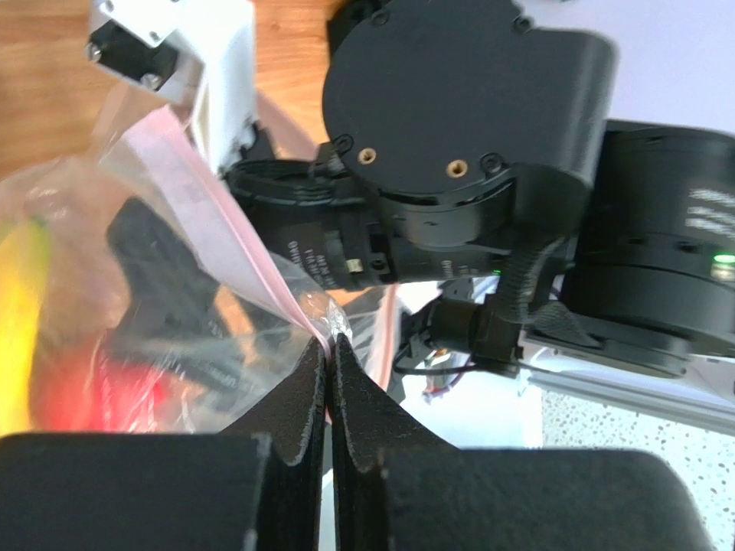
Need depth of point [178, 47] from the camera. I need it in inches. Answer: 6.3in.
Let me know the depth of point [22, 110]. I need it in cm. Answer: 26.9cm.
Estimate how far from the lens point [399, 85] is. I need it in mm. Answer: 140mm.
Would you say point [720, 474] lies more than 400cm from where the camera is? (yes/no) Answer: No.
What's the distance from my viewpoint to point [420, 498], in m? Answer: 0.031m.
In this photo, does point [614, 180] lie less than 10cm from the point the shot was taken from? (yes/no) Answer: No.
